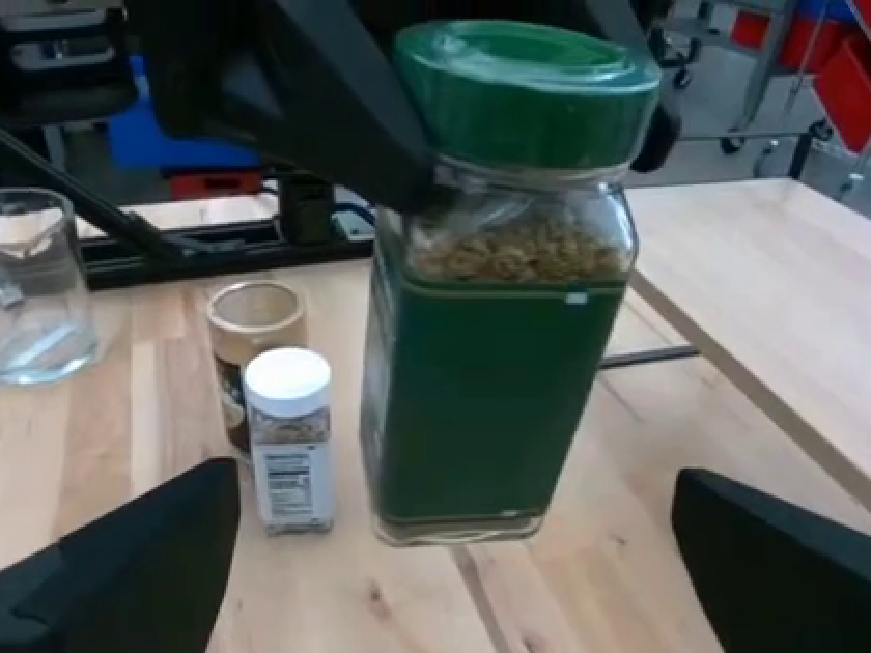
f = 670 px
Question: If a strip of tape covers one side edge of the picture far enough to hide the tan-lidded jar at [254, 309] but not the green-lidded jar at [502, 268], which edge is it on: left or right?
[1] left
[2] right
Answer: [1]

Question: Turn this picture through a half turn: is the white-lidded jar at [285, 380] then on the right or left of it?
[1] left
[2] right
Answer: [2]

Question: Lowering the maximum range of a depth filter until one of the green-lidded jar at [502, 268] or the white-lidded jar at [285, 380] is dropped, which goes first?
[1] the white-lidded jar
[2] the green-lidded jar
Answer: [1]

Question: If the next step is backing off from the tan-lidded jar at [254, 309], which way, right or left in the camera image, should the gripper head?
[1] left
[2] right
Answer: [2]

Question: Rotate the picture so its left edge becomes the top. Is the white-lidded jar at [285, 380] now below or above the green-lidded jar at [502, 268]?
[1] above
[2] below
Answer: [1]

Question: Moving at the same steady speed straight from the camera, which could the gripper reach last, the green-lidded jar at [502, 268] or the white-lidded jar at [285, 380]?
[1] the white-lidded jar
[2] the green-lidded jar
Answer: [1]

